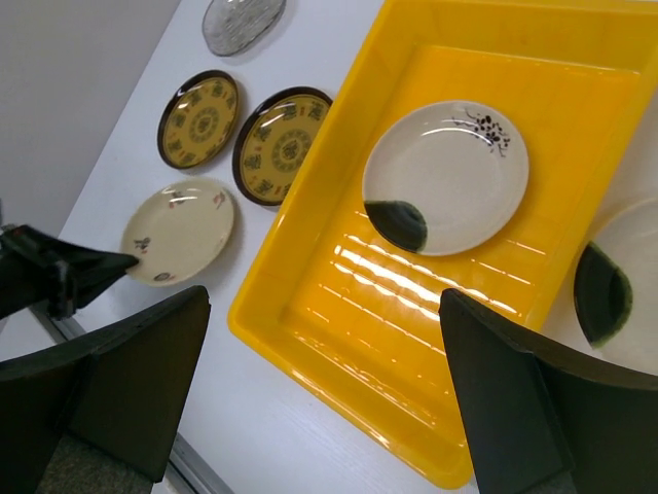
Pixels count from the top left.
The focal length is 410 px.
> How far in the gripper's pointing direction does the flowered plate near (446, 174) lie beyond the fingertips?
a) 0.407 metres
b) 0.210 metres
b
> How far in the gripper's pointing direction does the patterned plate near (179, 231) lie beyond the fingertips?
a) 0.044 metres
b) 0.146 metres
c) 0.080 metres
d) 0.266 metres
d
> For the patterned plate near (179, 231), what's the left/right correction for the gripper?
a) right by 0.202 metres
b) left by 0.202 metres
b
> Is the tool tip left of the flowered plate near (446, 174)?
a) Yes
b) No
a
